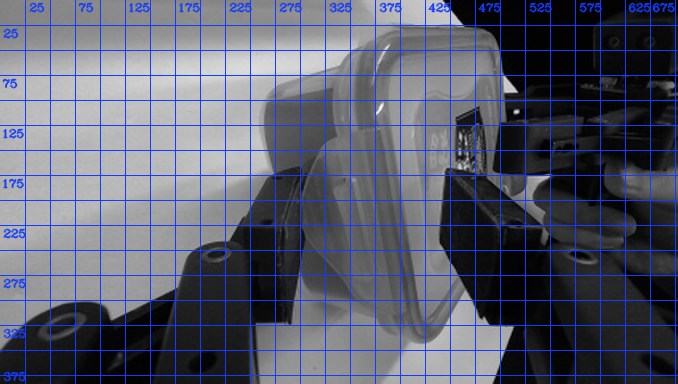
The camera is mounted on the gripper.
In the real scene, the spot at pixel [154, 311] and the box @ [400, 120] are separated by seventy-three millimetres, point to point.
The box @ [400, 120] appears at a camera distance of ninety-five millimetres.
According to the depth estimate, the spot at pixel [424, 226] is one hundred nine millimetres from the camera.
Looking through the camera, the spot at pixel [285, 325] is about one hundred twenty-four millimetres away.
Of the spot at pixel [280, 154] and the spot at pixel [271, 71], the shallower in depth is the spot at pixel [280, 154].
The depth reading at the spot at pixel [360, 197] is ninety-five millimetres.
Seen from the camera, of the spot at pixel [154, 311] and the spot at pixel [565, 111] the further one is the spot at pixel [565, 111].
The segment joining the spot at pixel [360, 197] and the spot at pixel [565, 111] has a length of one hundred seventy-four millimetres.
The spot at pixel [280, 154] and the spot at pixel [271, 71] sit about eighty-one millimetres from each other.
